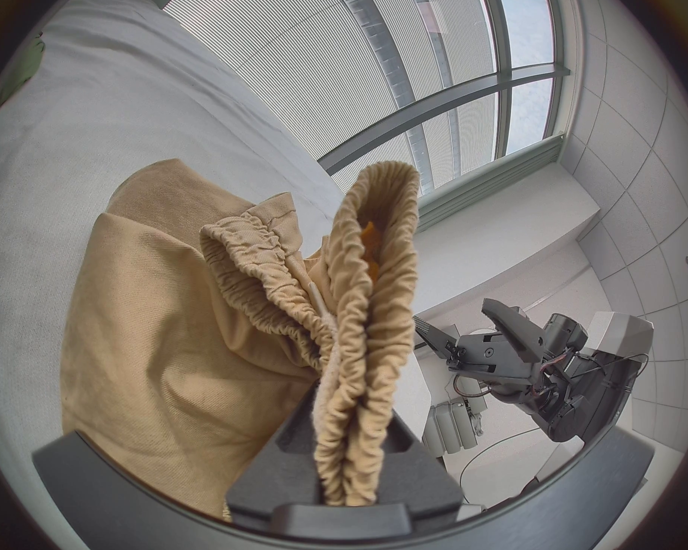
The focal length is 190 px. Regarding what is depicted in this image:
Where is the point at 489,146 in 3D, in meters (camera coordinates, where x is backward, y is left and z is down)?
(-1.349, -1.365, -1.206)

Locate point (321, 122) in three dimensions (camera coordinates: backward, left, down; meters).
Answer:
(-1.009, 0.134, -0.946)

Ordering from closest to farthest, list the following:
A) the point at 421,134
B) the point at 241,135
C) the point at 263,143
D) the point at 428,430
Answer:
the point at 241,135
the point at 263,143
the point at 421,134
the point at 428,430

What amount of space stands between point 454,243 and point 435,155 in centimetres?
84.6

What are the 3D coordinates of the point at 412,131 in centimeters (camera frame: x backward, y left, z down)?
(-111.8, -47.8, -99.6)

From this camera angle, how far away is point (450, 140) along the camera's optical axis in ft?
4.042

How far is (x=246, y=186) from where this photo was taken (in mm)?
292

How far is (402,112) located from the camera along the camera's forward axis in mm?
1043

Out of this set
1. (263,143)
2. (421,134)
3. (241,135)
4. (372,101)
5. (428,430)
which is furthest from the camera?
(428,430)

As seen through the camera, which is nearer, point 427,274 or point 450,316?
point 427,274

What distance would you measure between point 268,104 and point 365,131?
647 mm

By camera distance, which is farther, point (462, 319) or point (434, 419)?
point (462, 319)

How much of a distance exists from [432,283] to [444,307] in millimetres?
302

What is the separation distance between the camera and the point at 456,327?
77.01 inches

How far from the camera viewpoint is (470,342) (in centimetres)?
19.4

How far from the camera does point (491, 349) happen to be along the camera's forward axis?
6.39 inches

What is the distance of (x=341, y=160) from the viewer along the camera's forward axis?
1173 mm

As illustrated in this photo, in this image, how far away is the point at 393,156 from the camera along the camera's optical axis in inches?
49.68

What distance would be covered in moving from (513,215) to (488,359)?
2.218 m

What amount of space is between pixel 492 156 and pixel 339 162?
1592 mm

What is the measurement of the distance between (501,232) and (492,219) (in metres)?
0.161

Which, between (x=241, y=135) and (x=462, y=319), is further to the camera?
(x=462, y=319)

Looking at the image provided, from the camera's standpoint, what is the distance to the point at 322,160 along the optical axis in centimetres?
121.4
